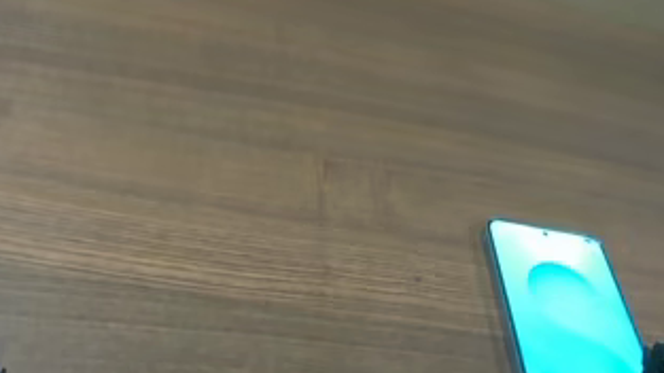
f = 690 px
Operator: The spot at pixel (397, 37) is how far from the camera? (in centimetres)
Robot: 51.3
Operator: How much farther from the camera is the spot at pixel (582, 149) than the spot at pixel (60, 333)? (in centimetres)
Robot: 20.7
Operator: The spot at pixel (652, 90) is how far from the camera? (in centimetres)
Robot: 57.1
